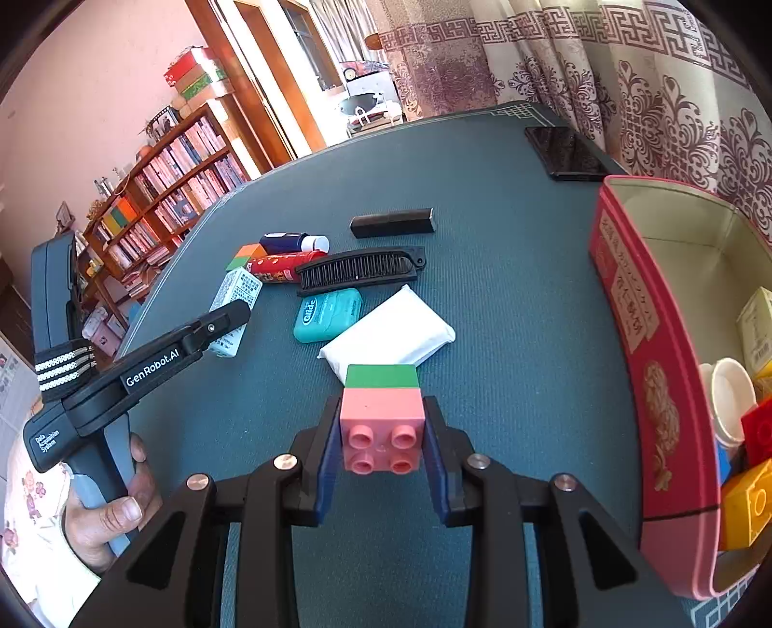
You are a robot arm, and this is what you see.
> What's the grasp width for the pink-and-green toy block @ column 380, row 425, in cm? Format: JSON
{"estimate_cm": 3.0}
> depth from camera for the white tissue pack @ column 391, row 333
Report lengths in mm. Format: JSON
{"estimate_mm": 182}
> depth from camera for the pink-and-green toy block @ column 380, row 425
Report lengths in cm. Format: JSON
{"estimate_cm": 10.1}
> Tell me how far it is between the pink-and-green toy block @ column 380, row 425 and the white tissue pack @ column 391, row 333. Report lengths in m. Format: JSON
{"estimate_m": 0.087}
